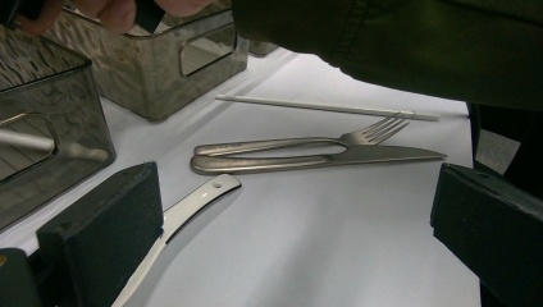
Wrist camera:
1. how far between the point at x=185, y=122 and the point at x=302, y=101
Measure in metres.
approx. 0.128m
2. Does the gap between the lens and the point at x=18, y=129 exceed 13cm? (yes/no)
yes
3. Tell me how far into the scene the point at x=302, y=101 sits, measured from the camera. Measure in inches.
approx. 12.0in
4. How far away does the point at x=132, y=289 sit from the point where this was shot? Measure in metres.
approx. 0.142m
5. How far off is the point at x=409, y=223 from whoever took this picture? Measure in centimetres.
approx. 20.5cm
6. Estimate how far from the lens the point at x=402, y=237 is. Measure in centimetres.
approx. 19.5cm
